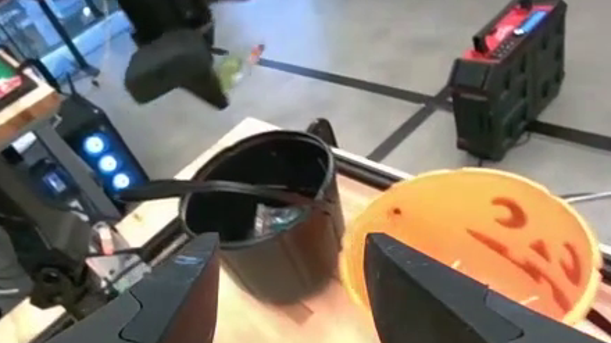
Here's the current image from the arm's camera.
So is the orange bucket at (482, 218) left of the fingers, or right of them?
right
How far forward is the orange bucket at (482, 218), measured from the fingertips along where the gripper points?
28.2 cm
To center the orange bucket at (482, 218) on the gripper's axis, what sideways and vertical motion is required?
right: 19.4 cm, down: 12.4 cm
